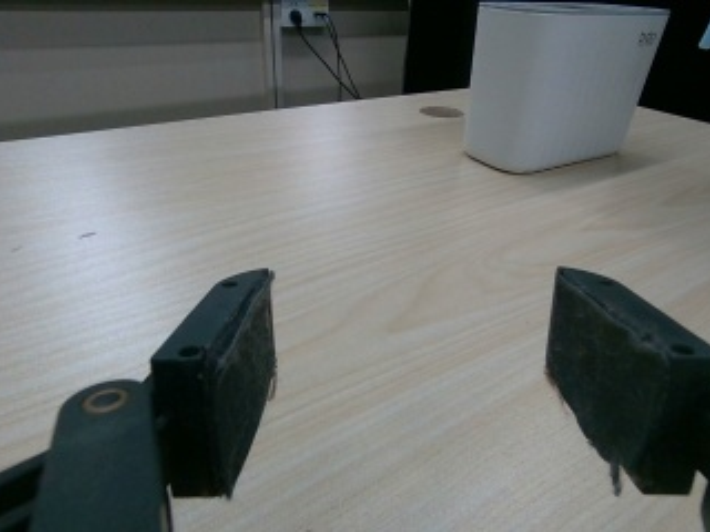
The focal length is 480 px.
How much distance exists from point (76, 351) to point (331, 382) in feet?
0.324

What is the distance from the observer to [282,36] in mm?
1557

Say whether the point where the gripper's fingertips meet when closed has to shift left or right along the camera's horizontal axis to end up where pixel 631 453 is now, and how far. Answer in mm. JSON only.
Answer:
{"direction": "right", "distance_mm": 28}

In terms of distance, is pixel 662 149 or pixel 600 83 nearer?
pixel 600 83

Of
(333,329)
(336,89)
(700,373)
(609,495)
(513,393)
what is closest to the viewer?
(700,373)

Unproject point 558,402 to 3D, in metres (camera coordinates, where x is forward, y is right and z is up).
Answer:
(0.171, 0.074, -0.050)

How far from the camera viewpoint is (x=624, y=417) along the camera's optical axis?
7.4 centimetres

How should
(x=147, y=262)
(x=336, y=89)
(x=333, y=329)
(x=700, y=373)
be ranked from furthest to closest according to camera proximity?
(x=336, y=89) → (x=147, y=262) → (x=333, y=329) → (x=700, y=373)

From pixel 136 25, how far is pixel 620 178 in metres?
1.389

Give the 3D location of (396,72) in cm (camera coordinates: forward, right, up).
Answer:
(181.2, 15.6, 73.4)

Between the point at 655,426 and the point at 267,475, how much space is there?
0.111m

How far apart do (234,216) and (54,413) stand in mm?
151

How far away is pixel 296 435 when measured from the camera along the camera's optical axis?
15.7cm

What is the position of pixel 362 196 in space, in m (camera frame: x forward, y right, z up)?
(0.319, 0.005, 0.046)

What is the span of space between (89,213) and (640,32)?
1.280ft

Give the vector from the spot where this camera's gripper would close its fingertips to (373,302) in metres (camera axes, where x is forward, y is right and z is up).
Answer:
(0.106, -0.006, -0.009)

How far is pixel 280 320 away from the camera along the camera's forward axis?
8.12 inches

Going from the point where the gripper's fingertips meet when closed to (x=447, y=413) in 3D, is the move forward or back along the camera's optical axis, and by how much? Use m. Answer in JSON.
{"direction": "forward", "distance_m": 0.053}

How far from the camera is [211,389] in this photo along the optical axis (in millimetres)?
68

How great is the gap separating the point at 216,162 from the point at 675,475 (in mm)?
348

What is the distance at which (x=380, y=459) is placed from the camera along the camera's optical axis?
5.88 inches

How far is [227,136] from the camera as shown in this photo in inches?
16.57

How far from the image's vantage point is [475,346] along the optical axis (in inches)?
7.69

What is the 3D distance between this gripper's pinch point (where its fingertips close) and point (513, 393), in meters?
0.085

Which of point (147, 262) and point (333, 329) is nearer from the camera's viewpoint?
point (333, 329)

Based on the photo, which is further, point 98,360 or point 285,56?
point 285,56

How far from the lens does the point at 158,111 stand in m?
1.475
